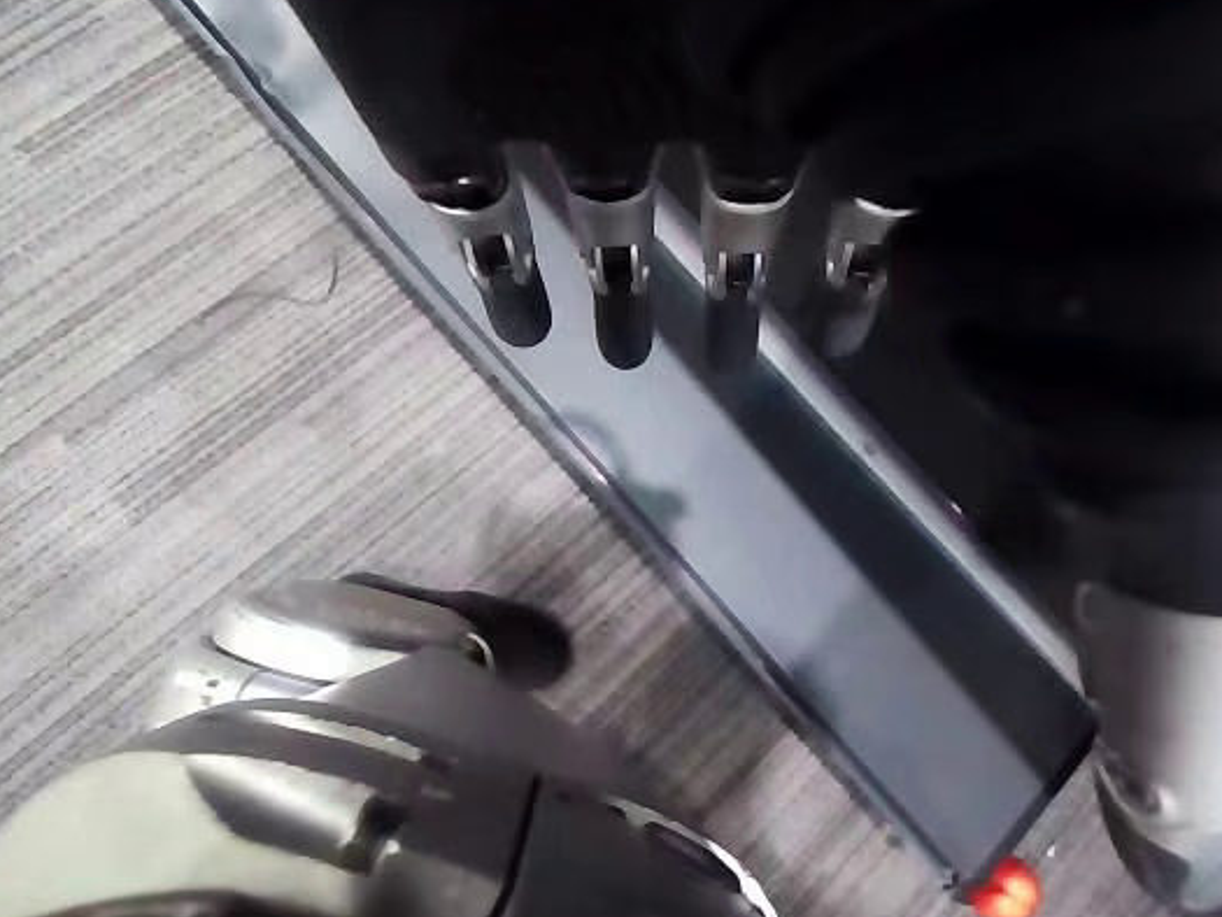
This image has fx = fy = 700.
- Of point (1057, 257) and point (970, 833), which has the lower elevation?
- Point (970, 833)
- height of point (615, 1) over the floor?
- 0.518 m
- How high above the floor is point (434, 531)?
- 0.000 m
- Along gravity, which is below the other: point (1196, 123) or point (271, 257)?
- Point (271, 257)
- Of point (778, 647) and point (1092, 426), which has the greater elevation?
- Point (1092, 426)
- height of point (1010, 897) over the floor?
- 0.064 m
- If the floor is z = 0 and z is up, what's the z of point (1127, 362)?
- 0.522 m
